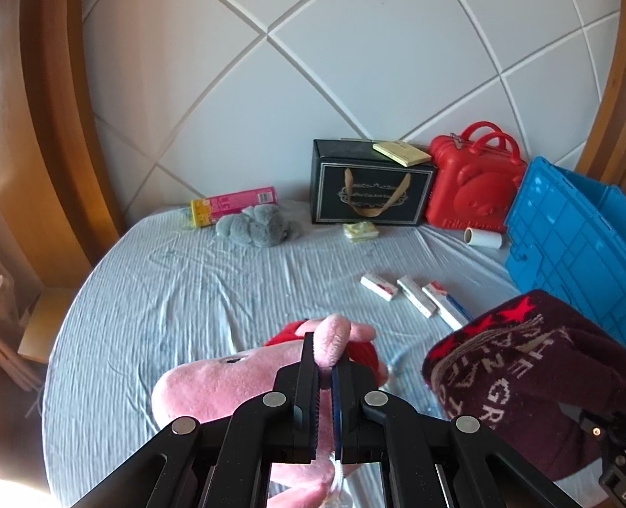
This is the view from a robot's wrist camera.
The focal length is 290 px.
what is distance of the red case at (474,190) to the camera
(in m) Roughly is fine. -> 0.63 meters.
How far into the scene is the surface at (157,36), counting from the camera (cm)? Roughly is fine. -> 46 centimeters.
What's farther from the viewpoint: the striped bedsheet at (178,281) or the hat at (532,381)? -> The striped bedsheet.
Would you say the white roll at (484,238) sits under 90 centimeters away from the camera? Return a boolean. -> True
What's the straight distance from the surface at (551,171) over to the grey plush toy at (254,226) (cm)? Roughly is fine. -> 66 centimeters.
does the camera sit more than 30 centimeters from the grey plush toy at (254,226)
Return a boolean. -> True
